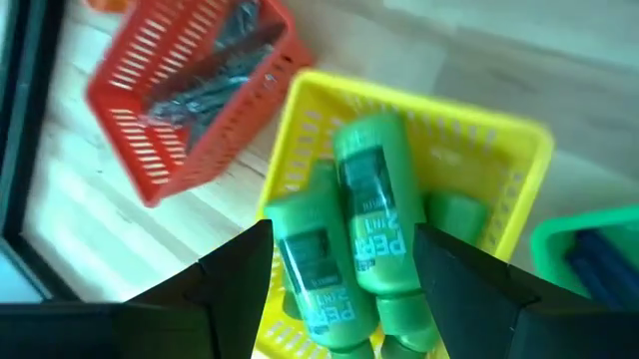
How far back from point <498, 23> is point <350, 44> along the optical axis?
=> 5.6 centimetres
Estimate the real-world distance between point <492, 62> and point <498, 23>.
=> 2.4 centimetres
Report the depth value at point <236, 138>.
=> 25.5 centimetres
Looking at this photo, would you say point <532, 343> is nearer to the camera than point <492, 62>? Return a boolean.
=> True
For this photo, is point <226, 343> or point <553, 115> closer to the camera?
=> Point <226, 343>
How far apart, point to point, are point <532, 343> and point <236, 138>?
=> 23.4 centimetres
